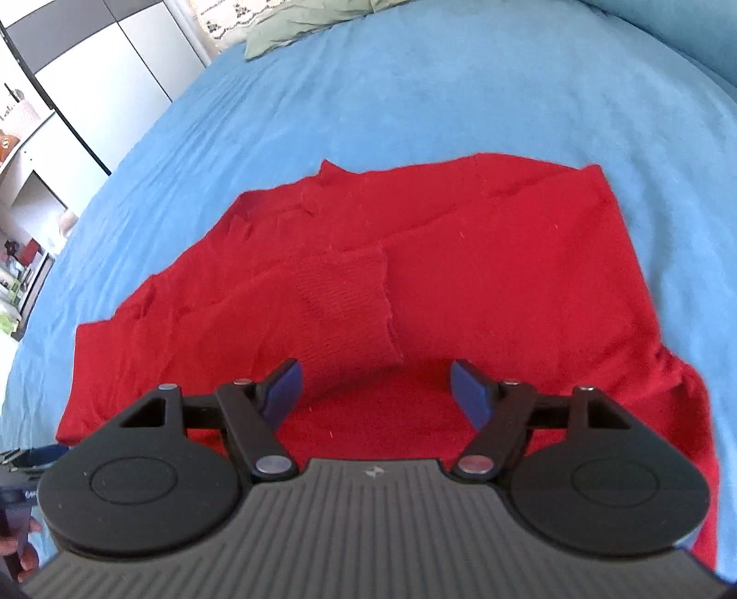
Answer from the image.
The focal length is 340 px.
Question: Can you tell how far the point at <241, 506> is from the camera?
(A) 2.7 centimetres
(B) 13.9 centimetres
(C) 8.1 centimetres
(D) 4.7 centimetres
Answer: D

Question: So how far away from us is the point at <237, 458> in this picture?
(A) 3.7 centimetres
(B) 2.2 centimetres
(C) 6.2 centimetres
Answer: C

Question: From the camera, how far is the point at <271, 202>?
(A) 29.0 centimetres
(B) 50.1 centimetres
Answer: A

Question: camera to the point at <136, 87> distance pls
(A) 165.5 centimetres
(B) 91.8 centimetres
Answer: B

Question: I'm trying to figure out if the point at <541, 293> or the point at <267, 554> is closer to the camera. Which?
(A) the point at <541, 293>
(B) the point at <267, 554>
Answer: B

